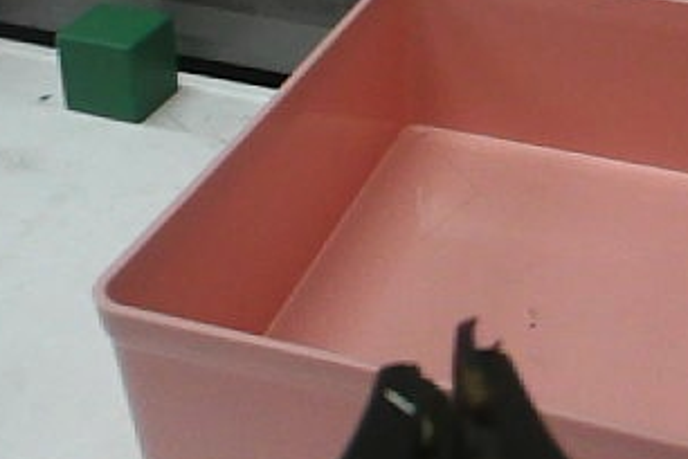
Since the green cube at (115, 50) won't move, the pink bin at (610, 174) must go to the left in the image to meet it.
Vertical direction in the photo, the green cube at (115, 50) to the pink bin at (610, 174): down.
